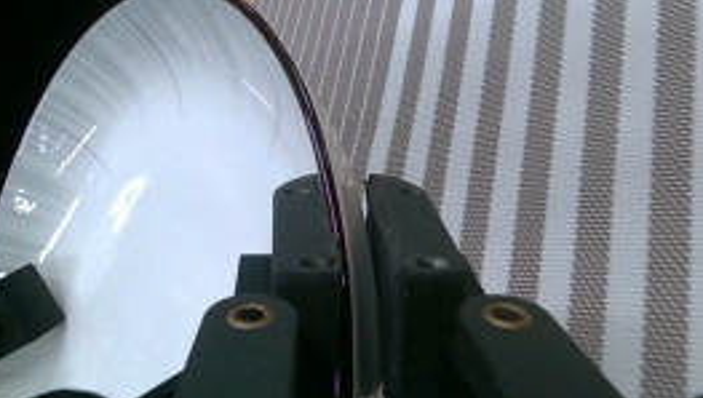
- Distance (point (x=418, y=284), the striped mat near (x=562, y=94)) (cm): 17
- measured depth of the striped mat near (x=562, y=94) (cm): 23
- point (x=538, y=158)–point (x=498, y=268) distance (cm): 4
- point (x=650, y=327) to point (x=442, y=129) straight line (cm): 12
